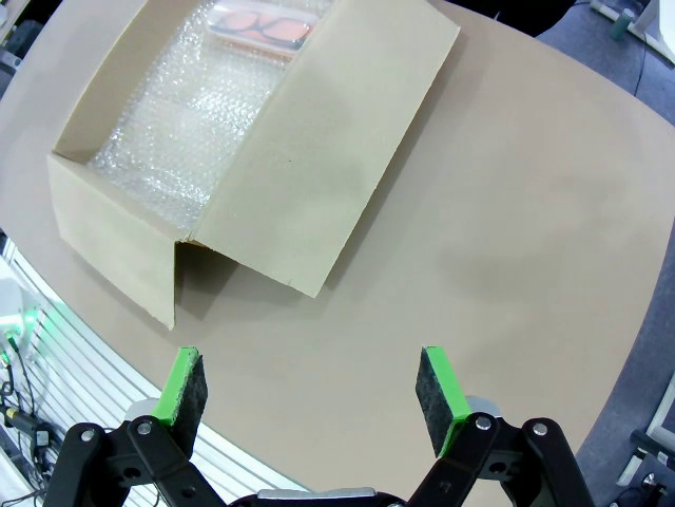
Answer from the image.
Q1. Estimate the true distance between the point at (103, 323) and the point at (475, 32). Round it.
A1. 60 cm

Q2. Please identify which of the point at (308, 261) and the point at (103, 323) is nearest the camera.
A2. the point at (308, 261)

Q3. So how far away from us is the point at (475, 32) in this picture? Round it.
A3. 39 cm

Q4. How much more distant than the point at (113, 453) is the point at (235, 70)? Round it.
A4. 34 cm

